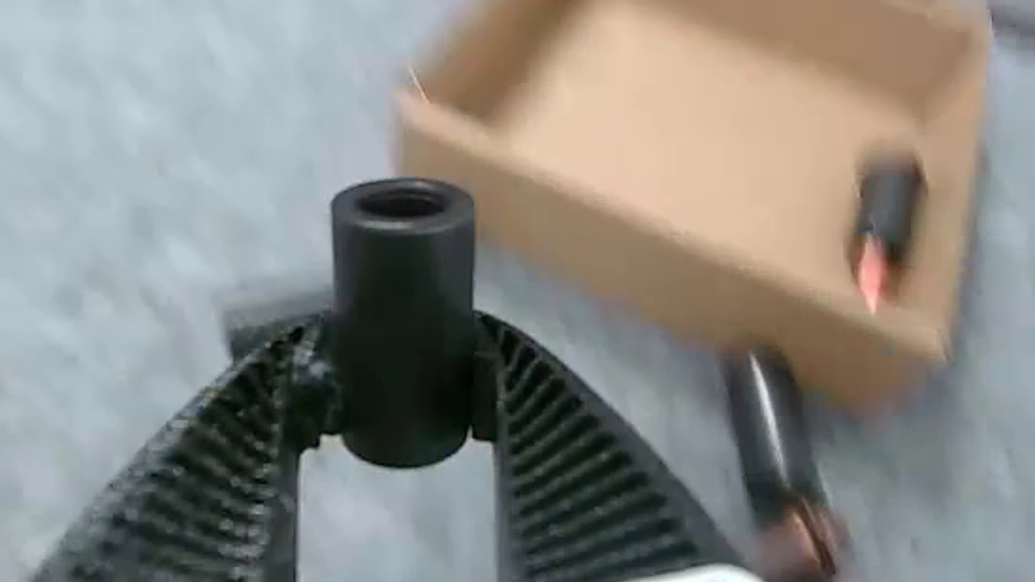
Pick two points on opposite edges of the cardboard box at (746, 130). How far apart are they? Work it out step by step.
Physical size ~ 17.6 cm
Endpoints: (471, 15), (968, 224)
Size in the image = sqrt((968 - 471)**2 + (224 - 15)**2) = 539 px
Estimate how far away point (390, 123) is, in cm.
30.5
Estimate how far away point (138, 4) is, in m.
0.344
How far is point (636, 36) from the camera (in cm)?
35.0
